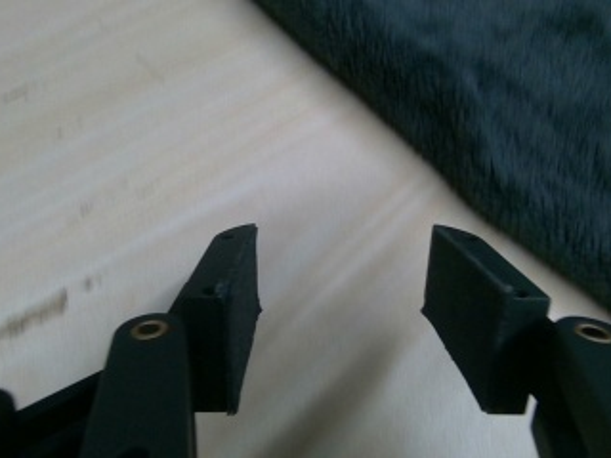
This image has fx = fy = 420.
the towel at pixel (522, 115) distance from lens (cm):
15.4
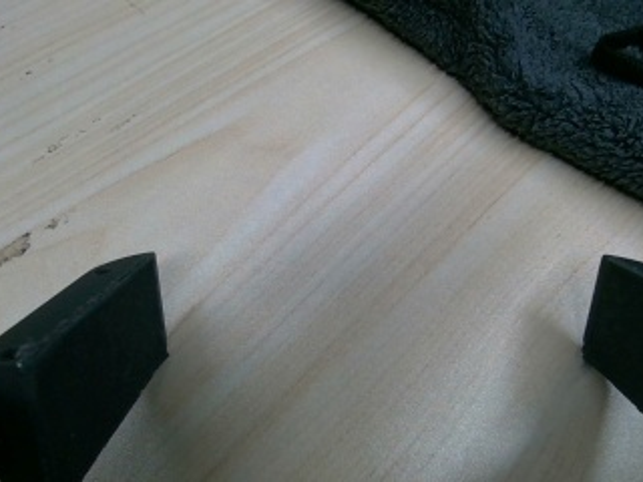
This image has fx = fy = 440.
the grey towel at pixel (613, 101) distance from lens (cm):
11.3
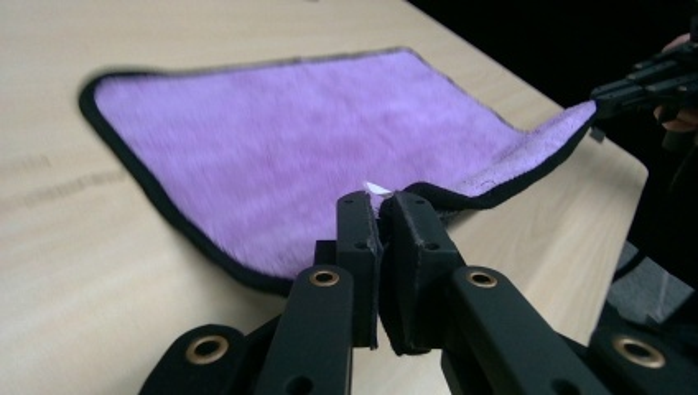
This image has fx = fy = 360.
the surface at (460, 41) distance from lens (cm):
61.8
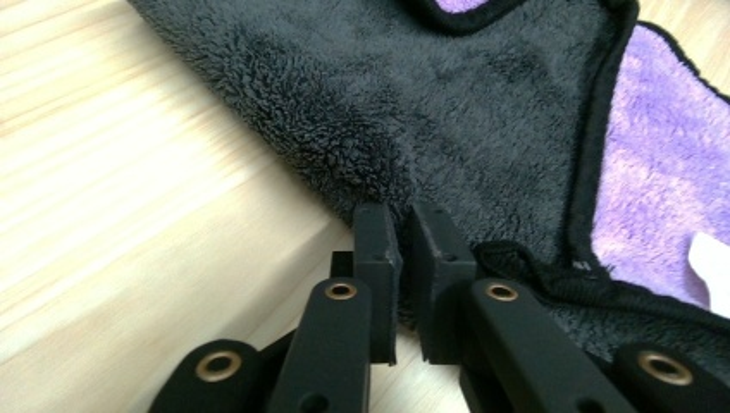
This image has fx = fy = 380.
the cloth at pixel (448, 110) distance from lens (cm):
13.7
